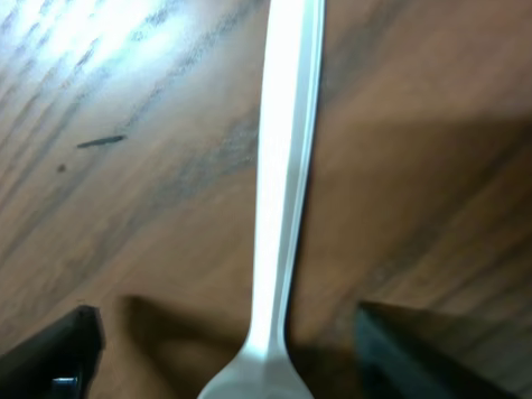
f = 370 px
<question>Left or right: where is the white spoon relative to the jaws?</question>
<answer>right</answer>
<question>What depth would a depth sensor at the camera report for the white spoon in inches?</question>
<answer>4</answer>
